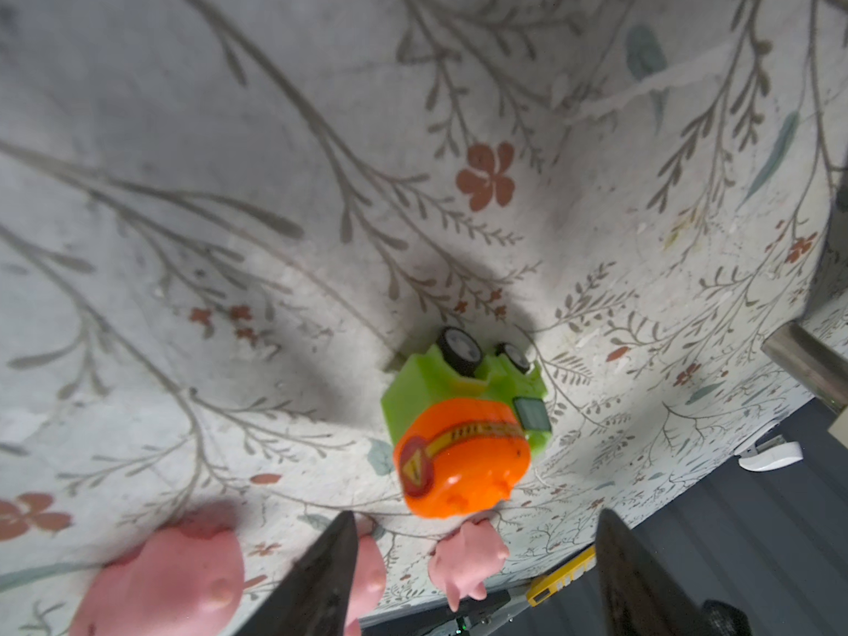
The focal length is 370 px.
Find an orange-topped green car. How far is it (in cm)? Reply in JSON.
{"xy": [465, 413], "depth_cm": 7.9}
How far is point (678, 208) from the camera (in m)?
0.108
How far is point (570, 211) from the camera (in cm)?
9.1
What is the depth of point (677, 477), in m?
0.399
